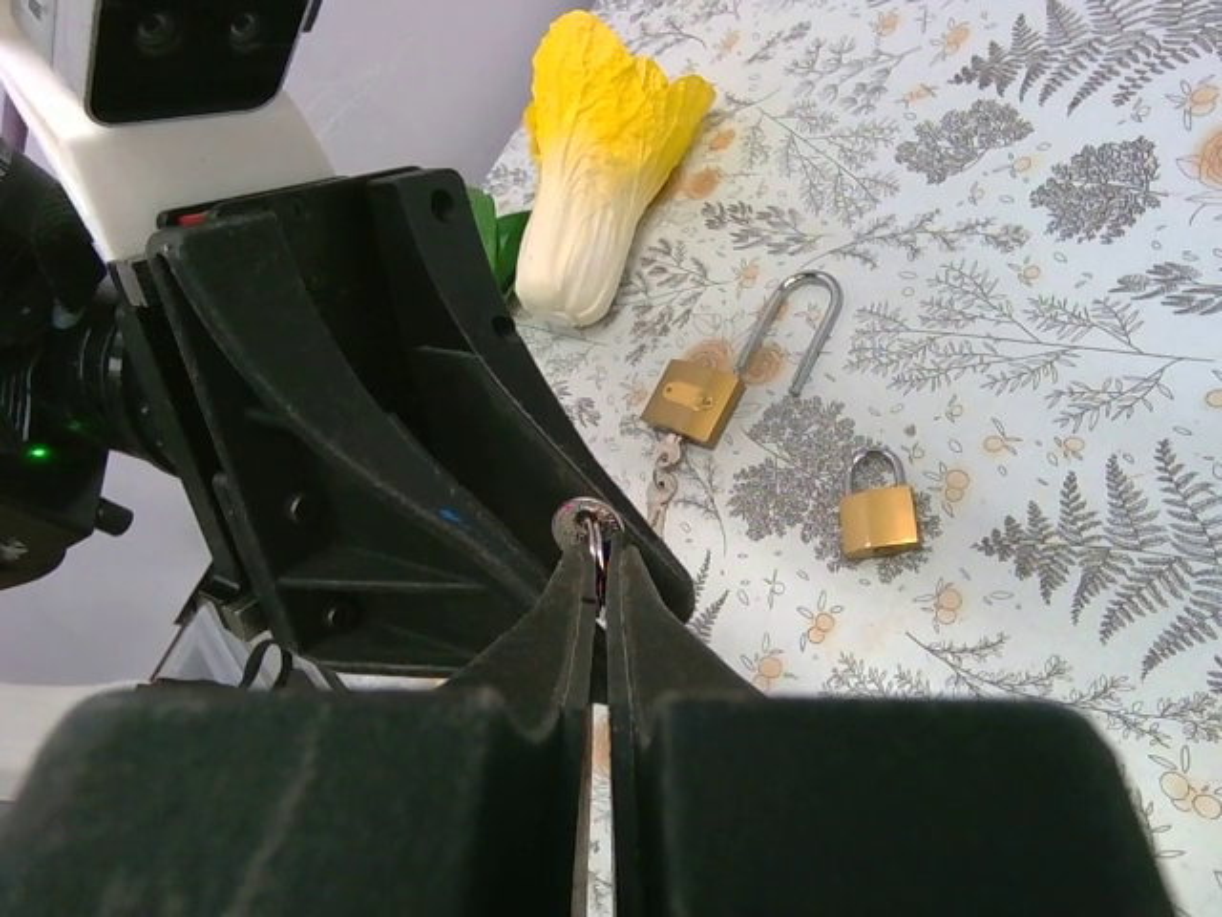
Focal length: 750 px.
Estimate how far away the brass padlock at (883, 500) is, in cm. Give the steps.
True size ≈ 3.5 cm
Edge pixels: (841, 506), (913, 497)
Size in the image = √((913 - 841)² + (506 - 497)²) = 73 px
Depth = focal length · true size / size in the image = 750 · 3.5 / 73 = 36.0 cm
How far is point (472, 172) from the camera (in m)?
0.789
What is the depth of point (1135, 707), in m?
0.292
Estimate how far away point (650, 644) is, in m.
0.095
